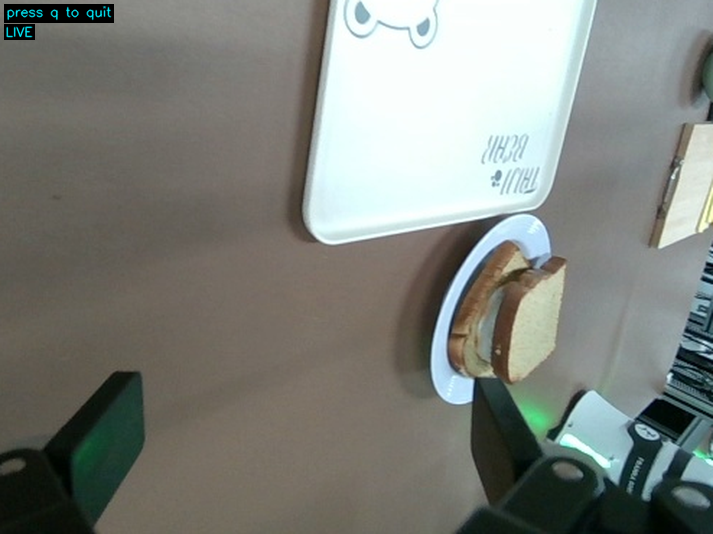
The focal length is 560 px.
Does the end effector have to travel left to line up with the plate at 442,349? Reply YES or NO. NO.
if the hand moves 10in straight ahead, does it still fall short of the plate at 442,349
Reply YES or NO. YES.
